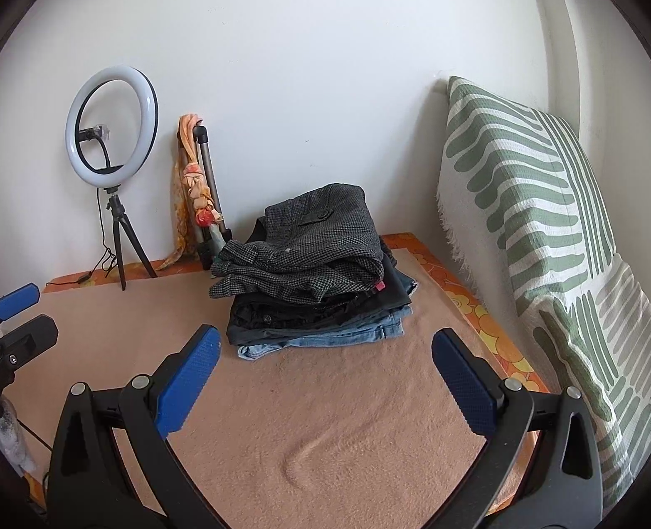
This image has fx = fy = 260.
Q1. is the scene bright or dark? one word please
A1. bright

Q2. Which is nearer to us in this shot, pixel (411, 215) or pixel (235, 185)? Tell me briefly.
A2. Pixel (235, 185), it seems.

Q3. Guess how far the striped pillow seen at (531, 193) is from the lens. Tell me briefly.
A3. 35.2 centimetres.

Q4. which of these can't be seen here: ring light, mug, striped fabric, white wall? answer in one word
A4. mug

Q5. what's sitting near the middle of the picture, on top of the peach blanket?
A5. it's a stack of folded clothes.

Q6. Which is the more faraway one, the bare peach blanket seen at (344, 430) or pixel (365, 299)? Tell me briefly.
A6. The more distant is pixel (365, 299).

